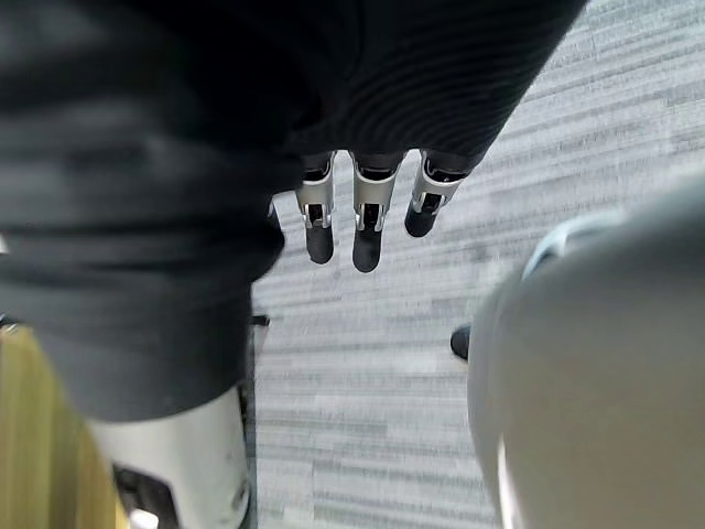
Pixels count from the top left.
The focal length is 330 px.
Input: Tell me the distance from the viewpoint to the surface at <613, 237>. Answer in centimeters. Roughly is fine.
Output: 10
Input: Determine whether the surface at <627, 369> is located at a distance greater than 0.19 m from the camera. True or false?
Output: False
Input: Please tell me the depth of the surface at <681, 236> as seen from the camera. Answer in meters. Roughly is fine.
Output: 0.09
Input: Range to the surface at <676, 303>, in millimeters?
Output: 81
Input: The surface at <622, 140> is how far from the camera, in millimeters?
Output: 468
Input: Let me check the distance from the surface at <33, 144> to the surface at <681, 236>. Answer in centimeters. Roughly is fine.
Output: 13
